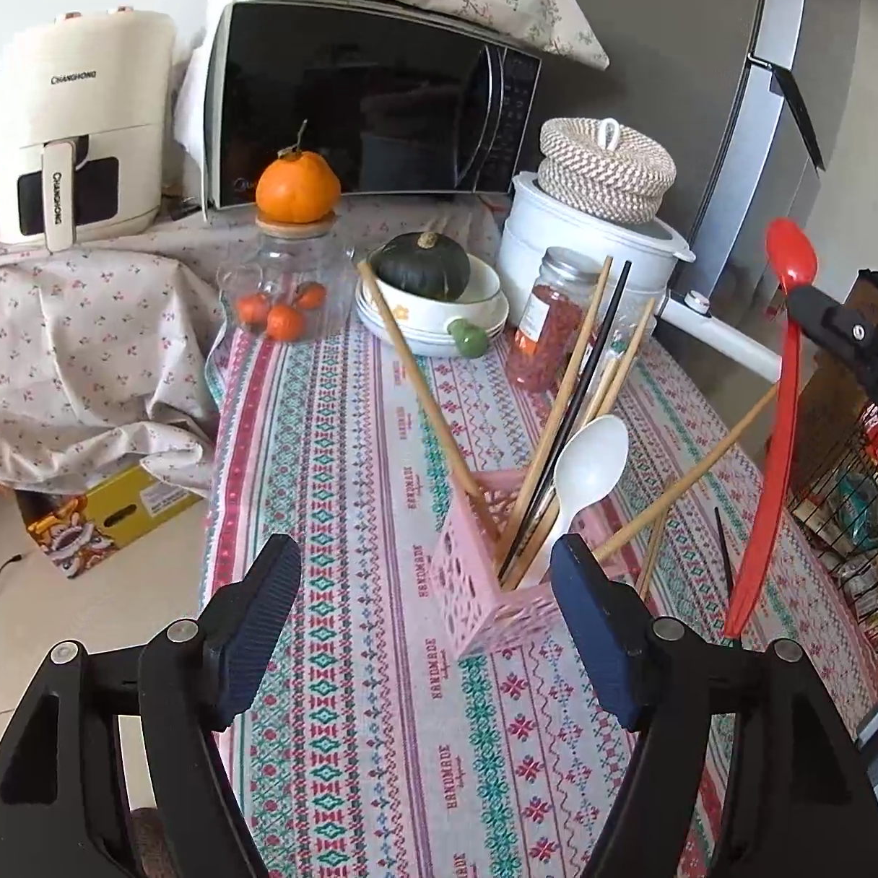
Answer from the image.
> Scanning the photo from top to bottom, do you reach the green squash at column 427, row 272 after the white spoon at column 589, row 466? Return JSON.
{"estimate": "no"}
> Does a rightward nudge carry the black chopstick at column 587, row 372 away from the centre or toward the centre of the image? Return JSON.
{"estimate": "away from the centre"}
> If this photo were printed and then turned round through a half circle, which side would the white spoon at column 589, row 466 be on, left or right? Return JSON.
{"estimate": "left"}
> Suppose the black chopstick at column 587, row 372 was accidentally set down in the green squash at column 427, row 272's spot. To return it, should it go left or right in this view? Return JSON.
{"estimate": "right"}
